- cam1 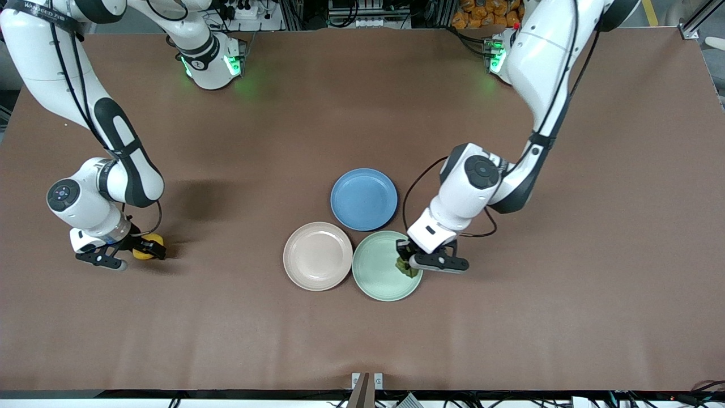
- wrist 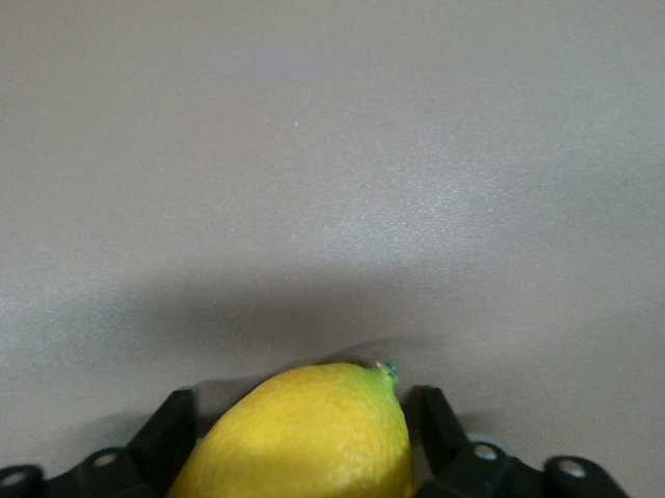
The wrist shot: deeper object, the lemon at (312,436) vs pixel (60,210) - pixel (60,210)
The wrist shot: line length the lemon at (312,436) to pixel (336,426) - 7 millimetres
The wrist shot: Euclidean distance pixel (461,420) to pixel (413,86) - 126 millimetres
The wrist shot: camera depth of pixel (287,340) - 149 millimetres
